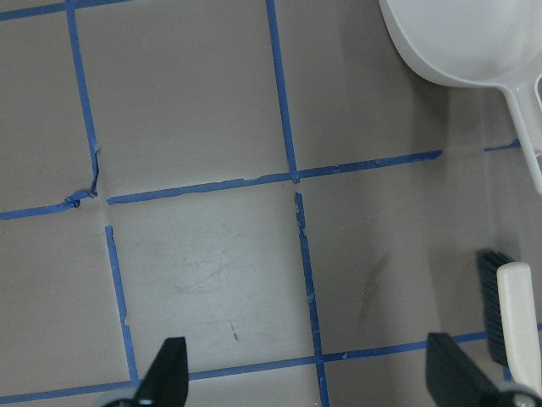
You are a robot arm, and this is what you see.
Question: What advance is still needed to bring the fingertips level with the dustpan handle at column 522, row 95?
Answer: That'd be 10.7 in.

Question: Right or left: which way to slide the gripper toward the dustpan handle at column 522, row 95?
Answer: Right, judging by the image.

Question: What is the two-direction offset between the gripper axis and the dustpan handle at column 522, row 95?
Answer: You'd move 9.7 in right and 5.6 in up.

